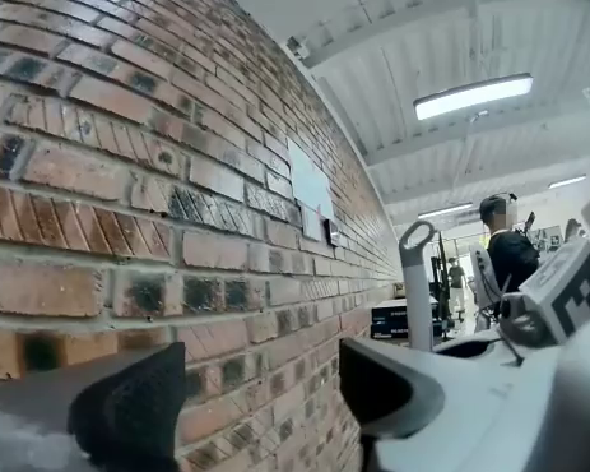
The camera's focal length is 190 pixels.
Query: Which is farther away in this picture, the point at [328, 134] or the point at [432, 214]?
A. the point at [432, 214]
B. the point at [328, 134]
Result: A. the point at [432, 214]
Query: Work out how far the point at [400, 169] is from the camera's viewpoint.
A. 2.754 metres
B. 1.044 metres
C. 1.695 metres
D. 0.642 metres
Result: A. 2.754 metres
Query: I want to know how far the point at [389, 194] is from the camera.
A. 6.424 metres
B. 3.480 metres
Result: B. 3.480 metres
Query: Is the point at [116, 273] less than 0.073 metres away from where the picture was taken?
A. Yes
B. No
Result: B. No
Query: Is the point at [224, 287] or the point at [261, 190] the nearer one?
A. the point at [261, 190]
B. the point at [224, 287]
Result: B. the point at [224, 287]
Query: So how far is the point at [389, 194] from the point at [328, 134]?
A. 4.548 metres
B. 2.919 metres
Result: B. 2.919 metres
